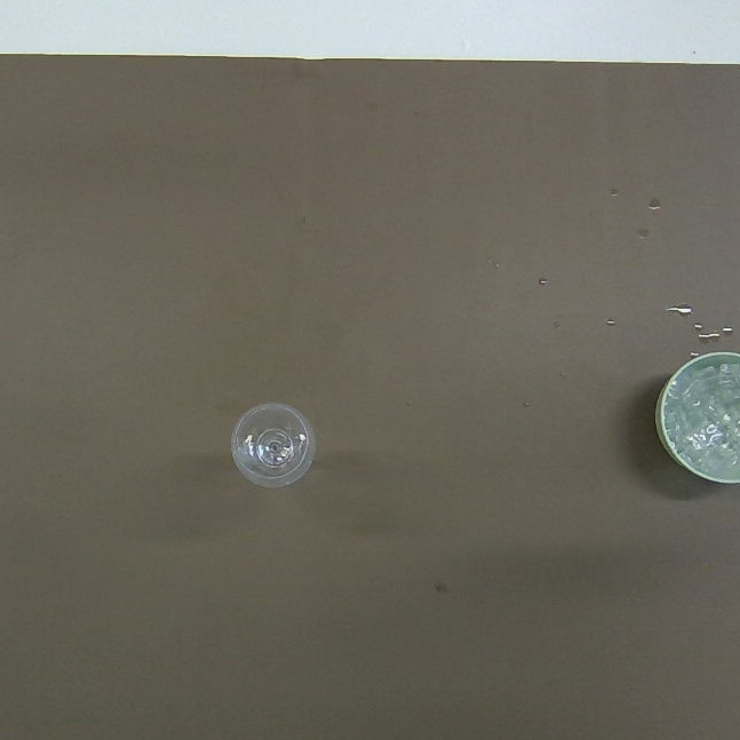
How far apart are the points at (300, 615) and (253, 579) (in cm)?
6.3
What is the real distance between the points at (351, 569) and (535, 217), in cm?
44.2
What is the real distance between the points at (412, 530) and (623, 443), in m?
0.249
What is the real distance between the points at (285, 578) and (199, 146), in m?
0.491
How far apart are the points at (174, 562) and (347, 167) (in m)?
0.479
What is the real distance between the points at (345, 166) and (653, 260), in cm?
36.1
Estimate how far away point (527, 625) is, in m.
0.832
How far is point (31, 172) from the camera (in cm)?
88.5
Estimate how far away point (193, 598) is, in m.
0.834
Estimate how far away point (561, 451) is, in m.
0.848
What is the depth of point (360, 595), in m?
0.835
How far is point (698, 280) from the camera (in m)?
0.873
